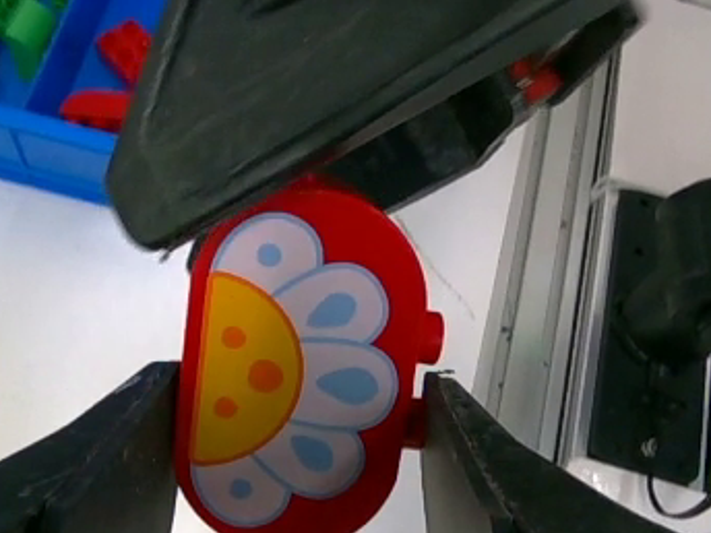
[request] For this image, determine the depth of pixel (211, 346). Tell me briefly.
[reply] Estimated at 13 cm.
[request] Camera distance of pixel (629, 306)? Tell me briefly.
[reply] Maybe 52 cm.
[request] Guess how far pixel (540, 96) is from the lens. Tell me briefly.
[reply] Somewhere near 18 cm.
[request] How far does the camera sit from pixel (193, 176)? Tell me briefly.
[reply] That's 11 cm.
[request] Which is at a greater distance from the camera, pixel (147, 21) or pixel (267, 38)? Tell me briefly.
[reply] Pixel (147, 21) is deeper.
